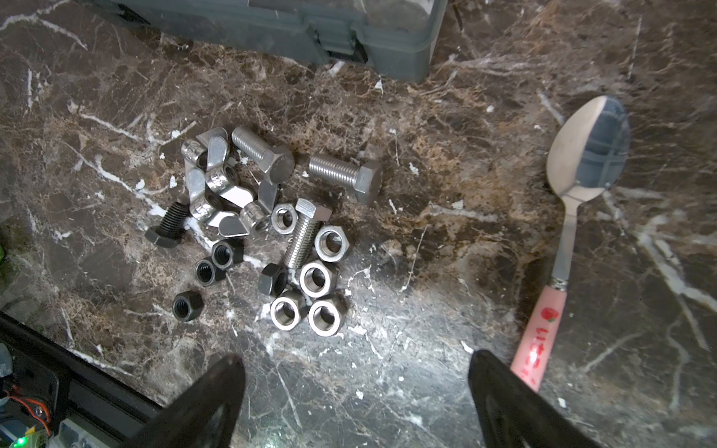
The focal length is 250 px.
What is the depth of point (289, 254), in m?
0.179
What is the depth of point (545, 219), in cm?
15.0
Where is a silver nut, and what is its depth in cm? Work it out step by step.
Location: (329, 234)
Edges: (314, 243), (350, 243)
Span in pixels = 350 − 314 = 36 px
Real span ≈ 2.5 cm
Depth = focal length × real span / span in pixels = 250 × 2.5 / 36 = 17.4 cm
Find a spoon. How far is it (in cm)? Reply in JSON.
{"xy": [591, 145], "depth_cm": 12.7}
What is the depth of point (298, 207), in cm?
16.5
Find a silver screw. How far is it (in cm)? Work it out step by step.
Location: (275, 159)
Edges: (243, 127), (290, 176)
Span in pixels = √((290 − 243)² + (176 − 127)²) = 68 px
Real span ≈ 5.0 cm
Depth = focal length × real span / span in pixels = 250 × 5.0 / 68 = 18.4 cm
